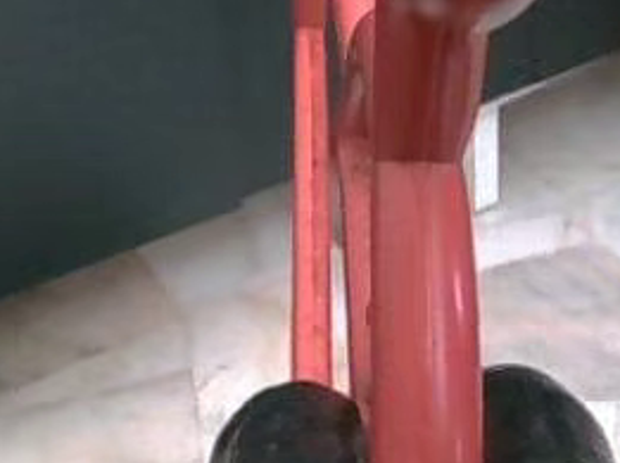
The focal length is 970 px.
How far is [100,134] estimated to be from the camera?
90.5cm

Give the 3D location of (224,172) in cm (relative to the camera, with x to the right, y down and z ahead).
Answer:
(-8.6, -5.8, 98.6)

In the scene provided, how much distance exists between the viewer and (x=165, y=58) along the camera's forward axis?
899 millimetres

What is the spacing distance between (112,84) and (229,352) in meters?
0.395

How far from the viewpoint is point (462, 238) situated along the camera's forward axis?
0.075 meters

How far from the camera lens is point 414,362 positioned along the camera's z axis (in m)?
0.070

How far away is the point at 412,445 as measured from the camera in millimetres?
67

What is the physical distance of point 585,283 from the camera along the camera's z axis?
1176 mm

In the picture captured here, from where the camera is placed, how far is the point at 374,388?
72mm

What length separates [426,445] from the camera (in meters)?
0.067

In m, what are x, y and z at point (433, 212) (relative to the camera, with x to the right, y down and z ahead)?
(0.009, -0.001, 0.074)

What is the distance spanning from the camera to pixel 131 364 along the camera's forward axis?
1159mm

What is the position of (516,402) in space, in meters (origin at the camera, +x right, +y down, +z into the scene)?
(0.017, 0.014, 0.078)

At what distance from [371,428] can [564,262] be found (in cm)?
118.6
